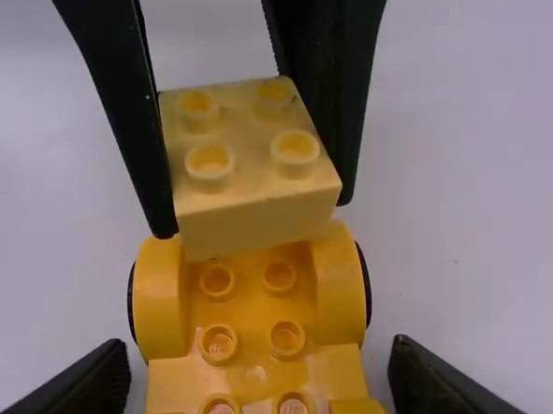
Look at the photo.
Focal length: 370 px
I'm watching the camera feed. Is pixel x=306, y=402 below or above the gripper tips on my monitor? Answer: below
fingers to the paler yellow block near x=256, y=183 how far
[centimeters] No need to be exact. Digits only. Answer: 5
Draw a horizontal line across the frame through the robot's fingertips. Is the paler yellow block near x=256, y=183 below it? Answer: no
